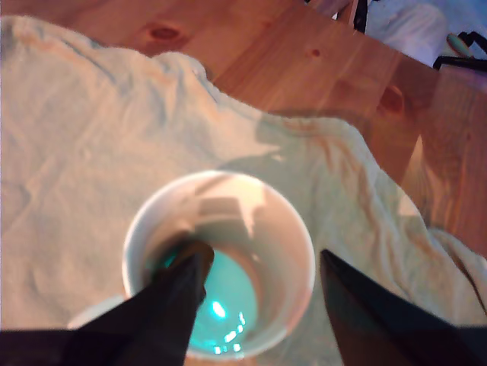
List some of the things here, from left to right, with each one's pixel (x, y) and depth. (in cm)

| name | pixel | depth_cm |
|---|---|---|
| beige cloth | [90, 131] | 25.1 |
| white mug | [244, 219] | 18.5 |
| brown object | [426, 128] | 32.9 |

